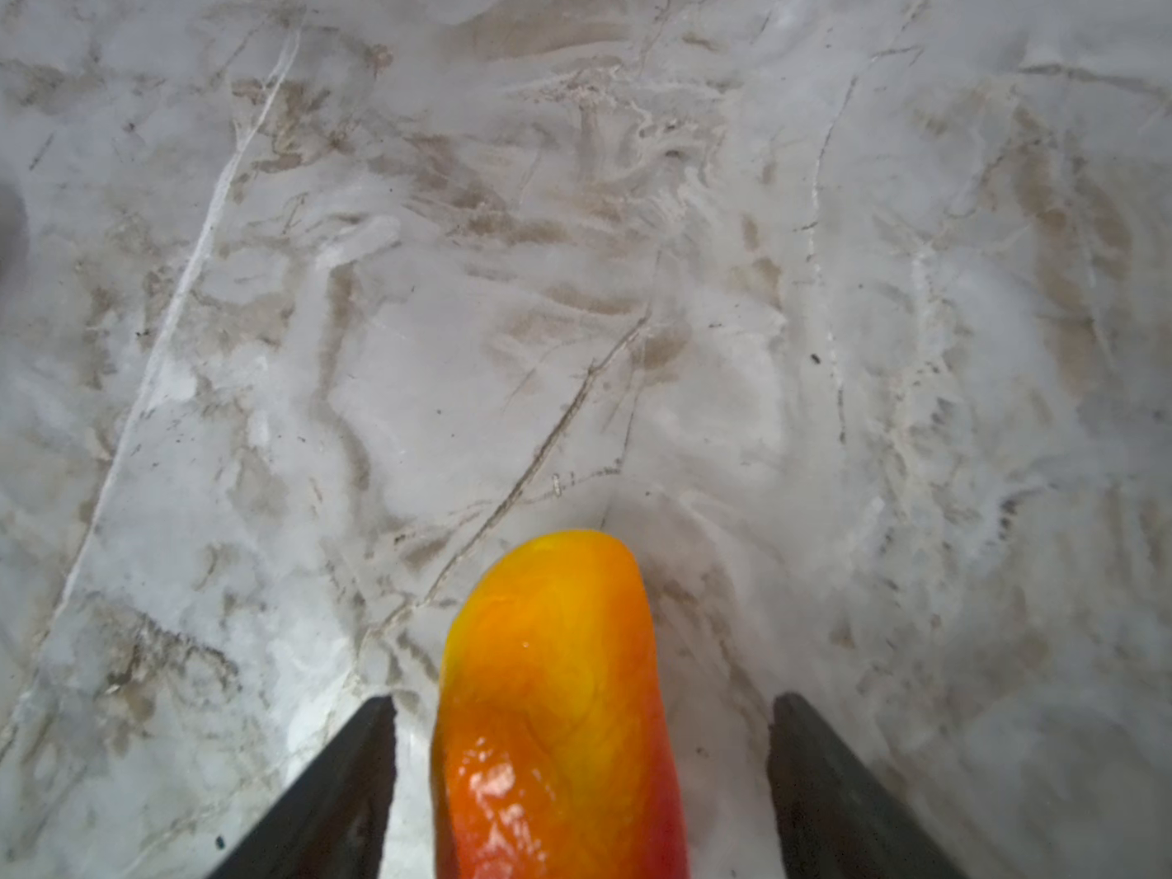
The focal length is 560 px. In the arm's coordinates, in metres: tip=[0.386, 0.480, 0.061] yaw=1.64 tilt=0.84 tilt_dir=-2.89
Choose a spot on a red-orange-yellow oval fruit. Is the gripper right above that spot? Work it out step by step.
Red-orange-yellow oval fruit: at (554, 775)
Where the gripper would land: (579, 724)
Error right in the picture ≈ -0.003 m
Error up in the picture ≈ -0.007 m
Picture right, in the arm's axes = (cos(yaw), sin(yaw)) = (cos(1.64), sin(1.64)) = (-0.069, 0.998)
Picture up, in the arm's axes = (-sin(yaw), cos(yaw)) = (-0.998, -0.069)
Move = error right × picture right + error up × picture up = -0.003 × (-0.069, 0.998) + (-0.007) × (-0.998, -0.069) = (0.007, -0.003) m
New position = tip + move = (0.386, 0.480) + (0.007, -0.003) = (0.393, 0.477) m
Length of the move = √(0.007² + (-0.003)²) = 0.008 m
Lined up (within 0.02 m)? 0.008 < 0.02, so yes
